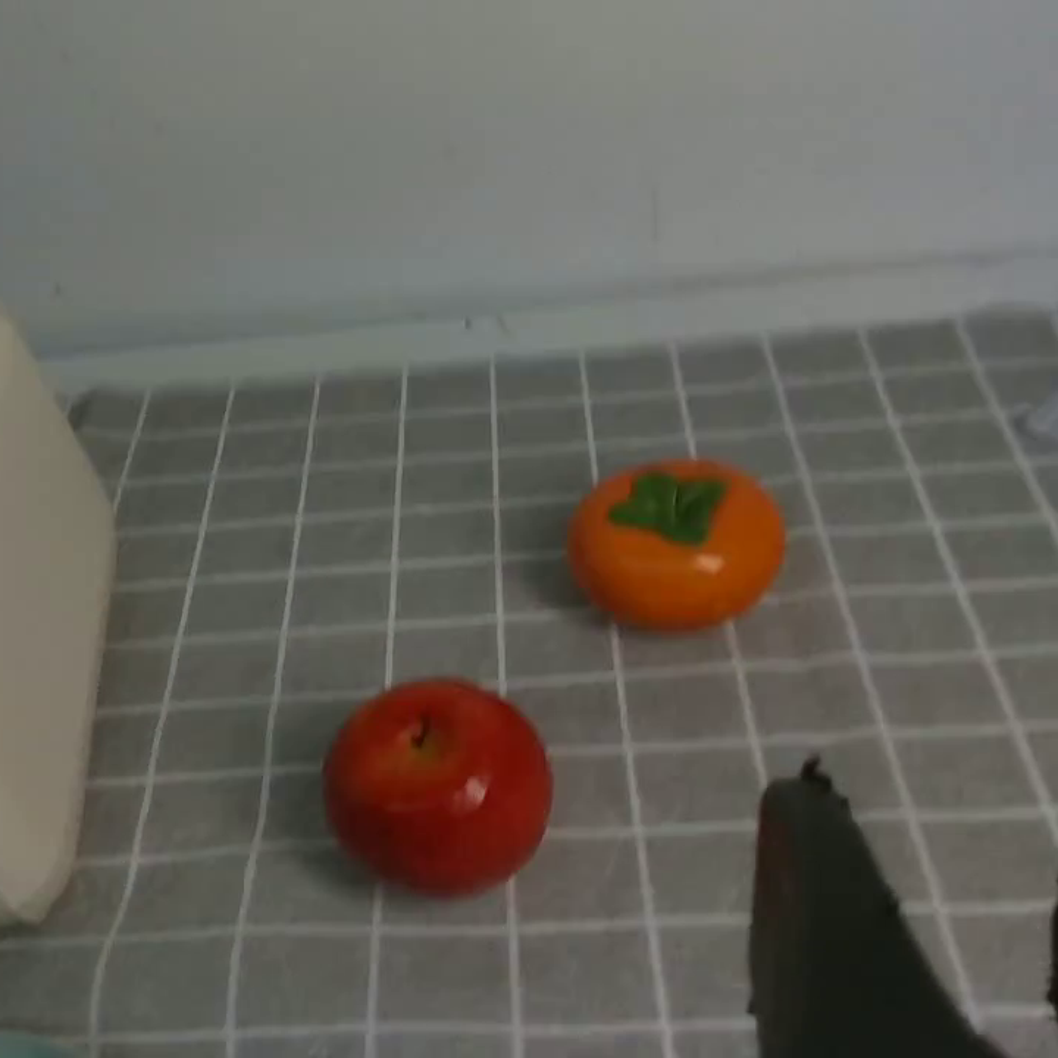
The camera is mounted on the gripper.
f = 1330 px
Operator: Let me know the depth of the red apple. Report lengths in meters. Round it. Reply in plain English.
Robot: It's 0.44 meters away.
Operator: Determine whether the red apple is wider than 0.2 meters. (yes/no)
Robot: No.
